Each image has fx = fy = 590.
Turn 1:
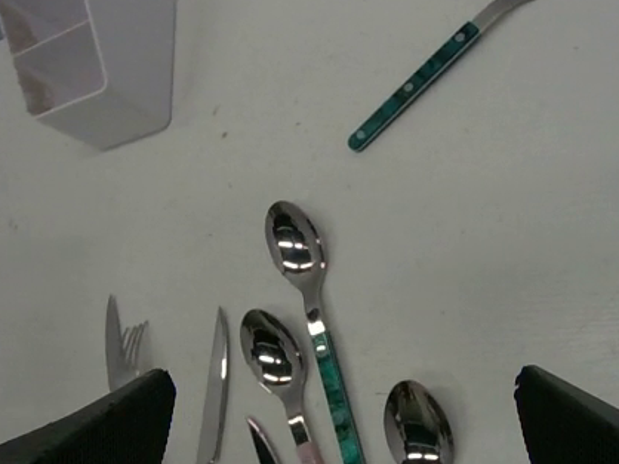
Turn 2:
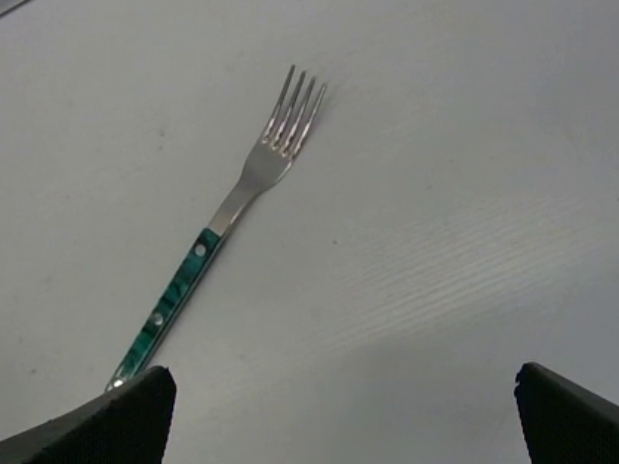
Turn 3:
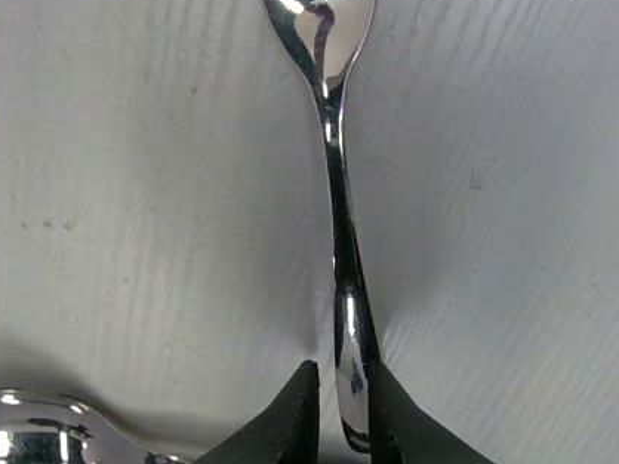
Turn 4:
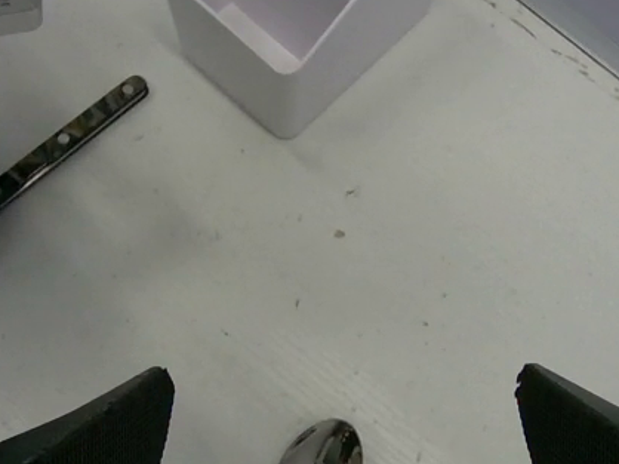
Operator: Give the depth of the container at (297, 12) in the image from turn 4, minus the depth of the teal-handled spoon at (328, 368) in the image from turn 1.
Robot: -0.066 m
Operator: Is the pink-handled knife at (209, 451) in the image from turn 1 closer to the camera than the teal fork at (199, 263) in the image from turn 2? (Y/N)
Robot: N
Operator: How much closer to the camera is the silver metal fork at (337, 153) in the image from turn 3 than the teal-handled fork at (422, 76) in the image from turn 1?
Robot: 0.269 m
